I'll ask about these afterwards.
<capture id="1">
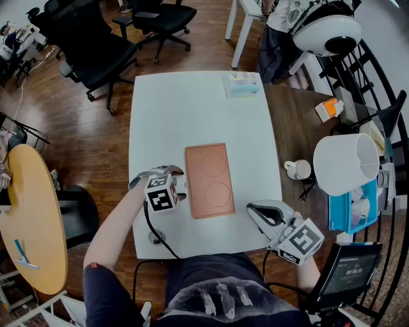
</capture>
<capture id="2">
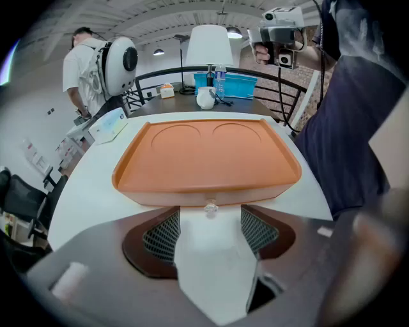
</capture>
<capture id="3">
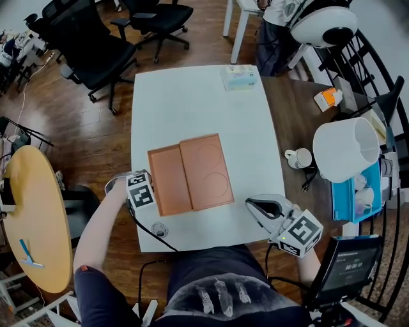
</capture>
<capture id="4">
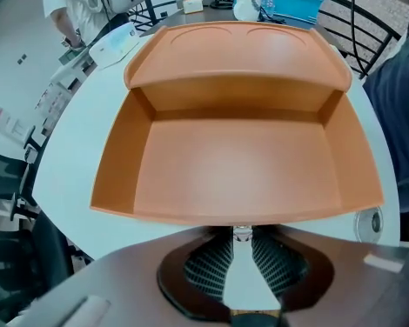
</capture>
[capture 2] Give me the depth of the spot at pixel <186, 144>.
16 cm
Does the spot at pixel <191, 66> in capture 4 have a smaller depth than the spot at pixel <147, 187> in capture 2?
No
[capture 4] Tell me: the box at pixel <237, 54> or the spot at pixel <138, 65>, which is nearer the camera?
The box at pixel <237, 54>
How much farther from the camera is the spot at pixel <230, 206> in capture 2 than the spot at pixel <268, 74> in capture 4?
5 cm
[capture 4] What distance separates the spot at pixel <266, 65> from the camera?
12 cm
